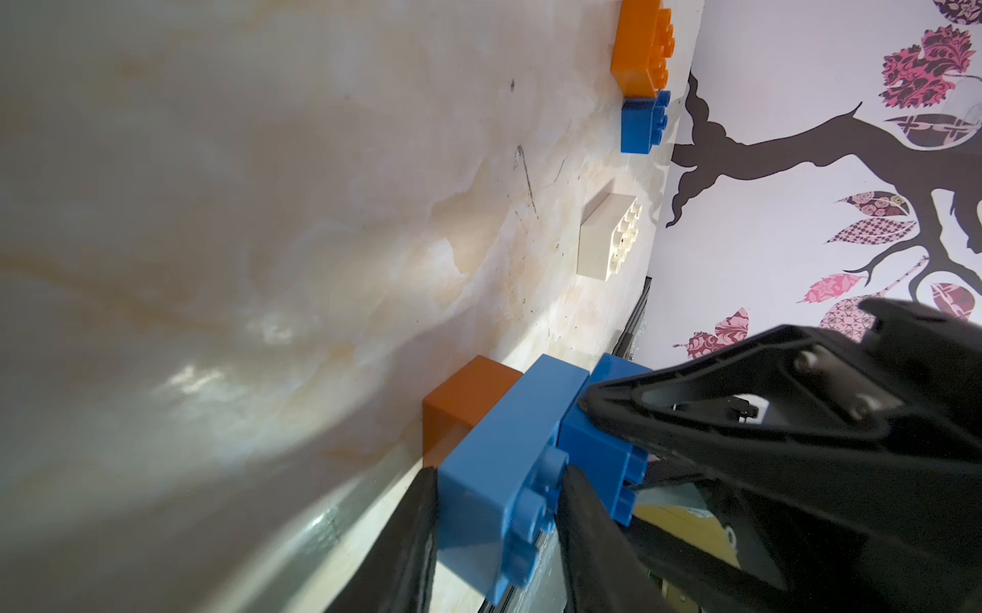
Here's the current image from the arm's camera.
Q: How far apart are the fingertips and the brown brick at [468, 403]?
A: 2.2 cm.
Q: Compute the x-y correction (gripper frame, no approach) needed to point the gripper at the blue brick at [493, 462].
A: Left 0.0 cm; up 1.8 cm.
Q: the depth at the blue brick at [493, 462]?
A: 8.2 cm.
